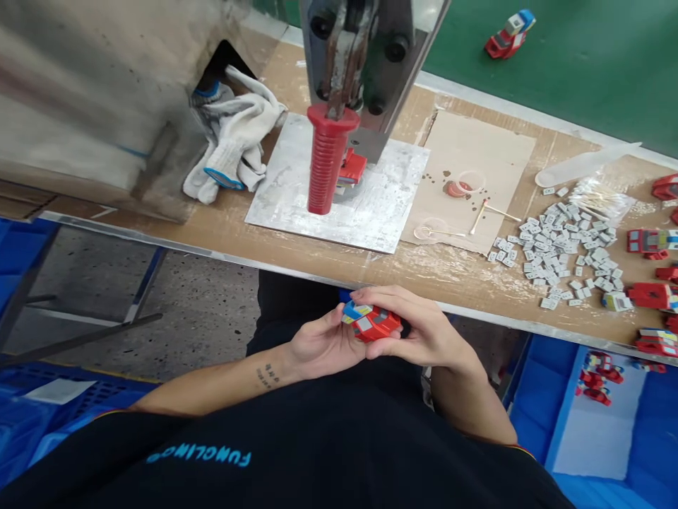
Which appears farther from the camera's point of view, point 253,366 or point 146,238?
point 146,238

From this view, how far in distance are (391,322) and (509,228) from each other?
27.2 cm

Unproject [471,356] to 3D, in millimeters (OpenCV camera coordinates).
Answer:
(138, 141, 219)

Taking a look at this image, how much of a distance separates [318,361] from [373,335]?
89 mm

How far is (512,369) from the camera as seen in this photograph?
0.556 m

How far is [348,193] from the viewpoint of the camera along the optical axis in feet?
0.915

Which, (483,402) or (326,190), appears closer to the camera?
(326,190)

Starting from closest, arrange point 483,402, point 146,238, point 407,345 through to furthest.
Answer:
point 407,345 → point 483,402 → point 146,238

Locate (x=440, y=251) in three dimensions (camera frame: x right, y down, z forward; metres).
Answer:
(0.148, -0.006, 0.309)

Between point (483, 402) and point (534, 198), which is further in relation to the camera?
point (534, 198)

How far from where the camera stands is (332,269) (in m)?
0.301

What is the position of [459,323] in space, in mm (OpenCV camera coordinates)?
(614, 462, 1070)

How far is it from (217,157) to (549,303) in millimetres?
502

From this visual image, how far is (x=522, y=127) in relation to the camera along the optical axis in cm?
31.7

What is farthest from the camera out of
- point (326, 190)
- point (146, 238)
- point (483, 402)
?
point (146, 238)

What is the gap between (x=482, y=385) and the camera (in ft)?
0.755

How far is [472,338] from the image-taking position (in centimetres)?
110.3

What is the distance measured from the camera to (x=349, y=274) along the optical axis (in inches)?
11.87

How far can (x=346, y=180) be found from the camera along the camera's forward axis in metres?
0.211

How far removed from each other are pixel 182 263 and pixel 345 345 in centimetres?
106.5

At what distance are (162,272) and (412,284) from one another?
1144 millimetres

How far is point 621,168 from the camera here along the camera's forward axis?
1.065 ft

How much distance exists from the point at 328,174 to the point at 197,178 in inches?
8.75
